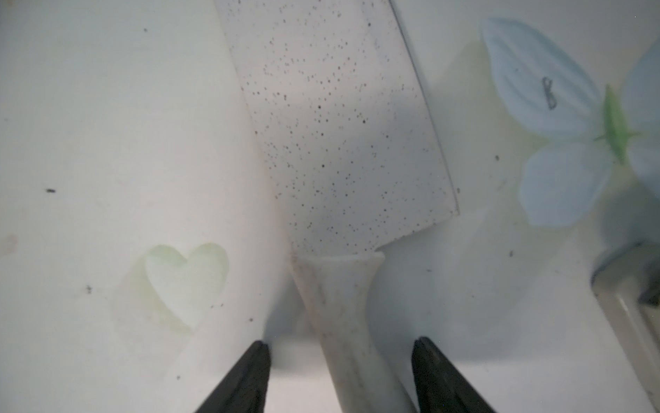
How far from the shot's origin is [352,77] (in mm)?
100

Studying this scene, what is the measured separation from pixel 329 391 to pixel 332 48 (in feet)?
0.451

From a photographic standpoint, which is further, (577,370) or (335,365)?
(577,370)

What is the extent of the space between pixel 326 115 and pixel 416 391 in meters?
0.111

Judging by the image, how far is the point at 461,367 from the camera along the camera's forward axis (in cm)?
10.4

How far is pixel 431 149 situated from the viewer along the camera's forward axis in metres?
0.103

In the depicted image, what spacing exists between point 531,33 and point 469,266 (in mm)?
100

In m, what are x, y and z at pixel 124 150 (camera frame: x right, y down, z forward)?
(-0.085, -0.022, 0.098)

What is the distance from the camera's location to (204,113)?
0.324ft

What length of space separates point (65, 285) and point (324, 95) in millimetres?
131

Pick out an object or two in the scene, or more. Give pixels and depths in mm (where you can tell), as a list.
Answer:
- knife (340, 134): 100 mm
- cream handle (345, 315)

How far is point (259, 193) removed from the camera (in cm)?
10.0

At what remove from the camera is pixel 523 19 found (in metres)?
0.104

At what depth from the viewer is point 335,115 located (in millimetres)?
100

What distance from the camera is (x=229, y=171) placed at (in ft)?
0.326

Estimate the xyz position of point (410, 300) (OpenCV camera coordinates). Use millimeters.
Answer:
(36, 39, 103)
